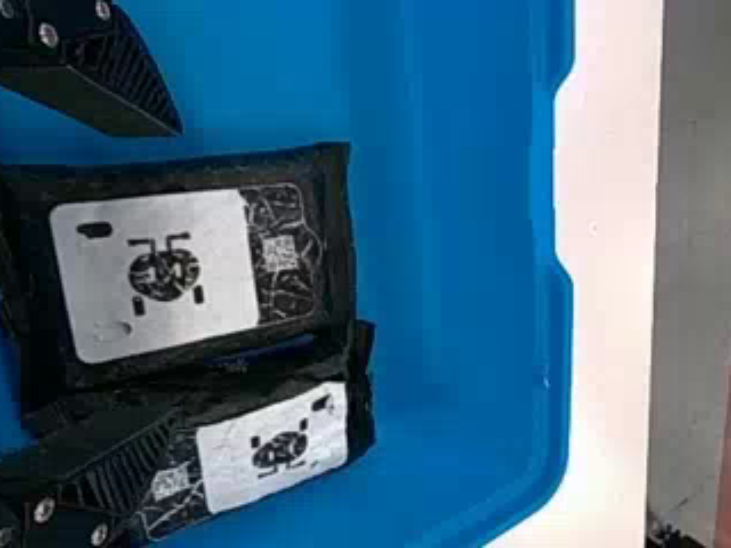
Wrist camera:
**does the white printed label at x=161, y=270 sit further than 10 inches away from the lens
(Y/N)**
N

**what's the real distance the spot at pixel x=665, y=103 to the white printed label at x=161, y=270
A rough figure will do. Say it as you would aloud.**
seventy inches

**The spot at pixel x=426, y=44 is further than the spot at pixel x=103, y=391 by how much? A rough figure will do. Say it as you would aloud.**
two inches

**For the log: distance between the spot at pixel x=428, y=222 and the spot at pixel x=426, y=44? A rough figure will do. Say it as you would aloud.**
three inches

